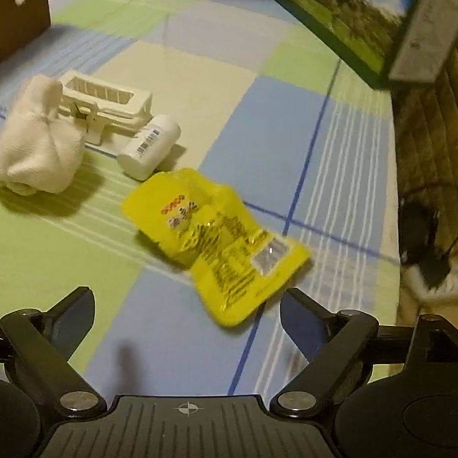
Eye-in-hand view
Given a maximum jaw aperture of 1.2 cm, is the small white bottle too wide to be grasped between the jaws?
yes
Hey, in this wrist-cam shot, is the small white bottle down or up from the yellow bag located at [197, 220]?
up
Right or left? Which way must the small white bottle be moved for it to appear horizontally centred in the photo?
right
